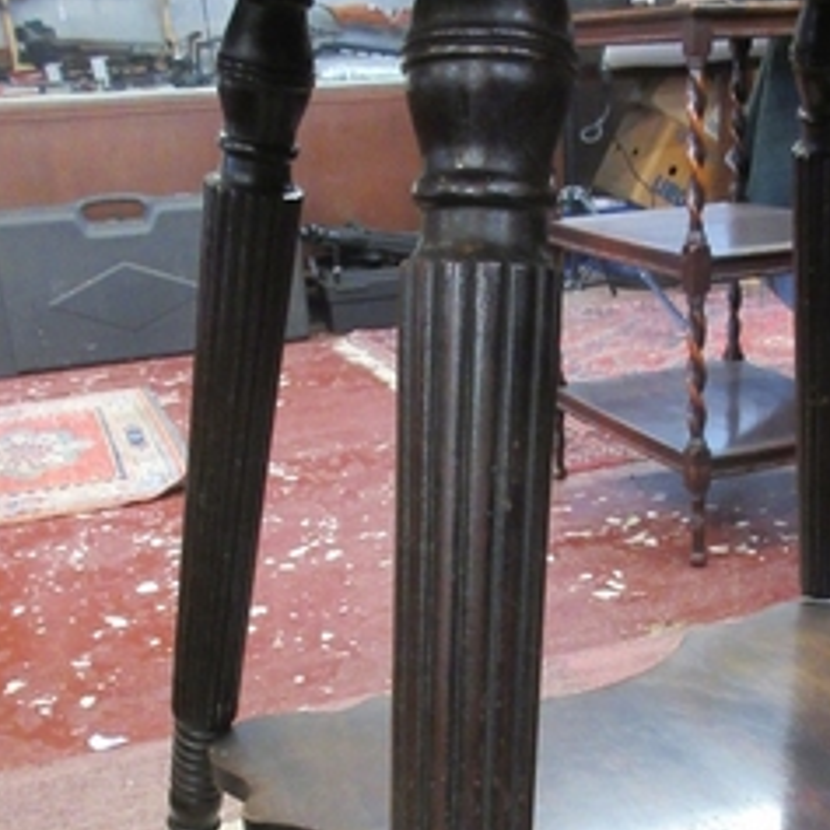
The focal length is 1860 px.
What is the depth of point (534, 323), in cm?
86.7
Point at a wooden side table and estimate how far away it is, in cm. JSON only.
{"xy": [740, 253], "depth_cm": 190.5}
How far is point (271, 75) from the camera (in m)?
1.114
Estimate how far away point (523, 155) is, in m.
0.869
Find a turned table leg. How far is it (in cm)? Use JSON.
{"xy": [229, 418], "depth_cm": 114.6}
